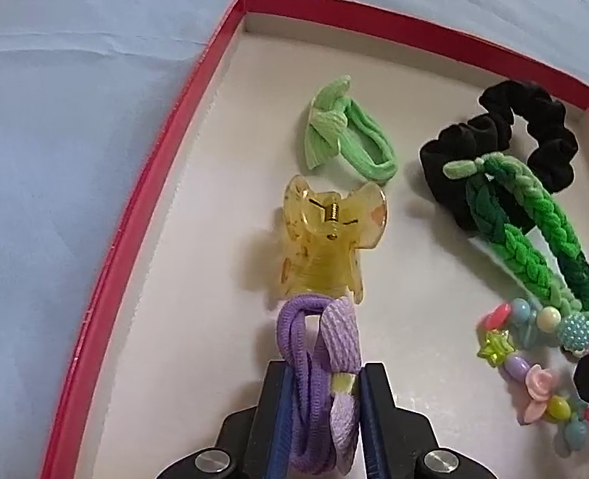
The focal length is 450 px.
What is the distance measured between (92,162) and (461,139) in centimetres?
15.0

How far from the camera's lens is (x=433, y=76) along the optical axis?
0.726ft

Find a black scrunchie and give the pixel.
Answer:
(519, 133)

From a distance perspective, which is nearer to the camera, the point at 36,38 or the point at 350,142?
the point at 350,142

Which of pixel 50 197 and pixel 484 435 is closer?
pixel 484 435

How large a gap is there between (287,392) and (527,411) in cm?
9.2

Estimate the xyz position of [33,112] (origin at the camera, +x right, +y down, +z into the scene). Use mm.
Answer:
(-120, -59, 175)

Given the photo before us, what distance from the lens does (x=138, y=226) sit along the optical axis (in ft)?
0.437

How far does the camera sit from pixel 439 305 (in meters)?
0.155

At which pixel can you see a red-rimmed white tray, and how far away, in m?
[142, 214], 0.135 m

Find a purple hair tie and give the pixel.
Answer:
(318, 366)

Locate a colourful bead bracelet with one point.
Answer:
(532, 387)

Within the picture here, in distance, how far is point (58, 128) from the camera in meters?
0.173

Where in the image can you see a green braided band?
(532,236)

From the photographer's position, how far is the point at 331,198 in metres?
0.139

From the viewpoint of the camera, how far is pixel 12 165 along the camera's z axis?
0.161 meters

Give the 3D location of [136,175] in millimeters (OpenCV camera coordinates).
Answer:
(-62, -25, 166)

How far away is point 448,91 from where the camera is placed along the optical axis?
21.7 centimetres

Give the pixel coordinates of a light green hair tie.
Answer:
(344, 133)

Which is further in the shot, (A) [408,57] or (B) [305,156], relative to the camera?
(A) [408,57]

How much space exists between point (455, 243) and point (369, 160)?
47 millimetres

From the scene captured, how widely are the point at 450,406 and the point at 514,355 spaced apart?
1.25 inches

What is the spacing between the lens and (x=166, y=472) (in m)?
0.073
